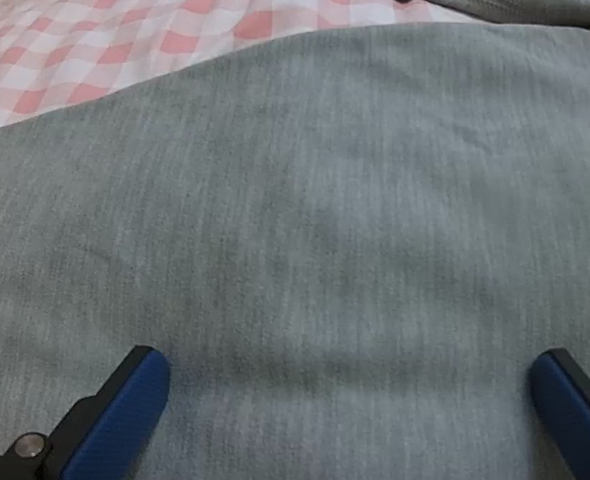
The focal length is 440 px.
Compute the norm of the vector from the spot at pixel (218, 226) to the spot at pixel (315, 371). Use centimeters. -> 4.6 cm
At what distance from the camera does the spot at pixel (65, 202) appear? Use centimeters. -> 12.9 cm
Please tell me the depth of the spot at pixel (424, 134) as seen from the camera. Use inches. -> 4.9 in
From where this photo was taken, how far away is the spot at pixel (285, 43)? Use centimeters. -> 14.6 cm
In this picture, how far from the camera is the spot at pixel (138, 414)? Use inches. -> 3.4 in
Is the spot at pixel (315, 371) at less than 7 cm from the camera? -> Nope
